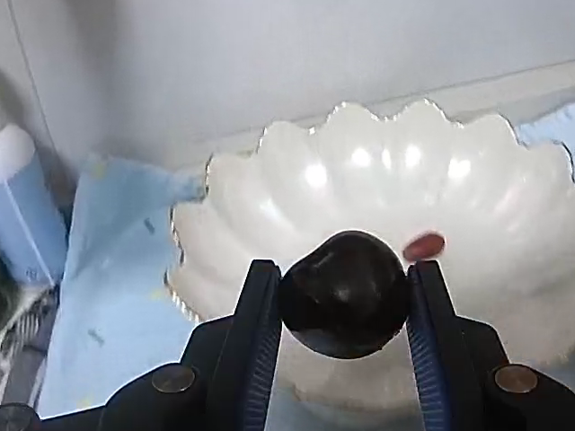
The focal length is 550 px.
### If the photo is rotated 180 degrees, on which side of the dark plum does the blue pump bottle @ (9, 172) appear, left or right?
right

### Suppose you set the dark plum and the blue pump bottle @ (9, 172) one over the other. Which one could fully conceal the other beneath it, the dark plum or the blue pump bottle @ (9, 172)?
the blue pump bottle

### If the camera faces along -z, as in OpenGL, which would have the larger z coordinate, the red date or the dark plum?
the dark plum

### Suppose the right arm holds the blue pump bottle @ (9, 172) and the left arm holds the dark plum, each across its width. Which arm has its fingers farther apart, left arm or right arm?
right arm

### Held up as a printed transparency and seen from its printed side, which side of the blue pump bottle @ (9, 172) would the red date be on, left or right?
right

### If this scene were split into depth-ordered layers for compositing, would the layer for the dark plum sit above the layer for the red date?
yes

